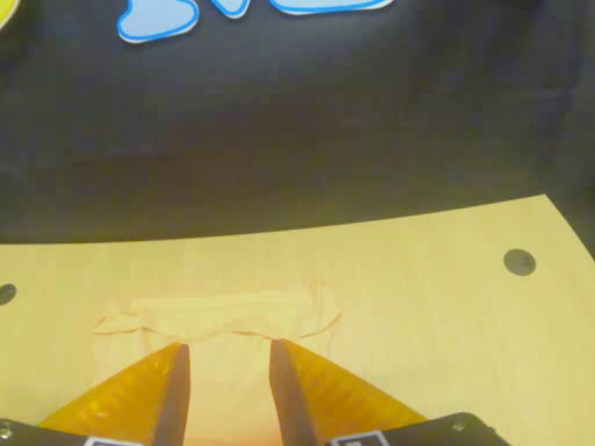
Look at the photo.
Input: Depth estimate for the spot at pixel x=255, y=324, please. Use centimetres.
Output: 49.6 cm
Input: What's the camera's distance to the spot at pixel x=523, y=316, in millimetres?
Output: 452 mm
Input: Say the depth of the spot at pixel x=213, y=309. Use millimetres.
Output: 524 mm
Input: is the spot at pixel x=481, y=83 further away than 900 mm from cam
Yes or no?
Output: no
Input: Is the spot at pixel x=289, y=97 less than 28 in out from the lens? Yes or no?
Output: yes
